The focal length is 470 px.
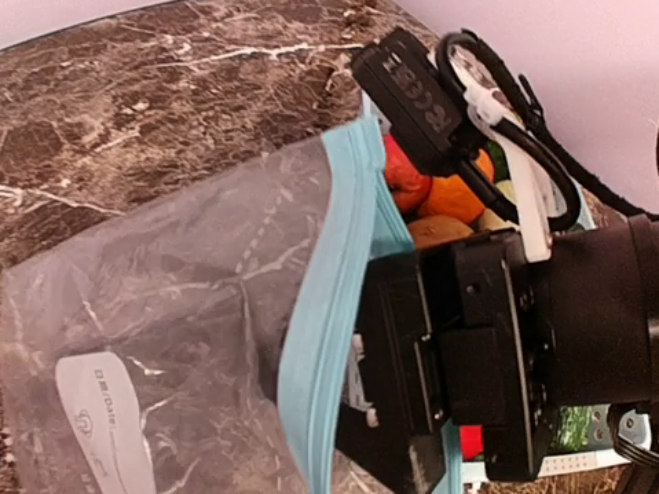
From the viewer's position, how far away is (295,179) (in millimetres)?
392

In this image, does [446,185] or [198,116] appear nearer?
[446,185]

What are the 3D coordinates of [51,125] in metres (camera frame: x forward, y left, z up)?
(0.360, 0.245, 0.111)

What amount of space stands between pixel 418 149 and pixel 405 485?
9.9 centimetres

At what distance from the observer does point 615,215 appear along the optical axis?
0.534 m

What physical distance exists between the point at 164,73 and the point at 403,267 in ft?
1.349

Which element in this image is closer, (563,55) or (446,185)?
(446,185)

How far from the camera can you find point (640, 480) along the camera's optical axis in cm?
33.0

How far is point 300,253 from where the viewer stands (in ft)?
1.158

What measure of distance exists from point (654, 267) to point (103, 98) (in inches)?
17.26

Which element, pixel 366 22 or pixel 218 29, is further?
pixel 366 22

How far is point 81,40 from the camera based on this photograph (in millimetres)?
432

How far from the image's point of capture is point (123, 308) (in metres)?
0.292

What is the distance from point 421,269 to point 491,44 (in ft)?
2.206

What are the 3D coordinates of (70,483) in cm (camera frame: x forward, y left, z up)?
(22.5, 15.3, -13.8)

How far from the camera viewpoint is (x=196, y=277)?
0.321 m

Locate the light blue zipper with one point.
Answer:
[329,330]

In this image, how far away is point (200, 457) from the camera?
25.8 cm
